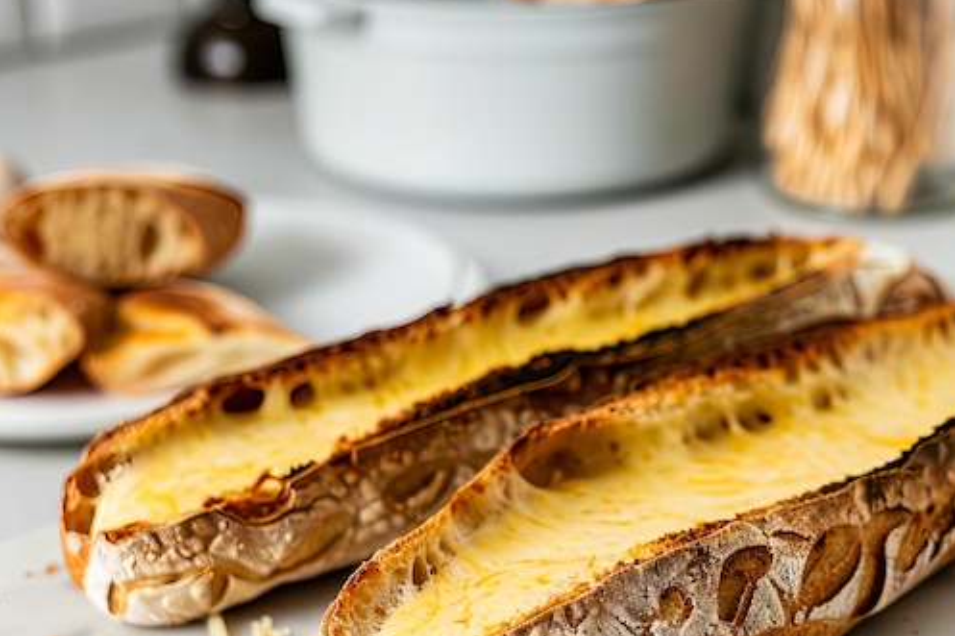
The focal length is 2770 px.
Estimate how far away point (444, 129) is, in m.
1.195
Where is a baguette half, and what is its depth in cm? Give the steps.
Pixel: (416, 414)
Endpoints: (70, 552), (900, 252)
Apparent size = √((900 - 70)² + (552 - 252)²) = 883 px
Physical size ≈ 27.0 cm
Distance = focal length · physical size / apparent size = 2770 · 27.0 / 883 = 84.7 cm
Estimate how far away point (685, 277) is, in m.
0.931
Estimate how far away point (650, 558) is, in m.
0.744
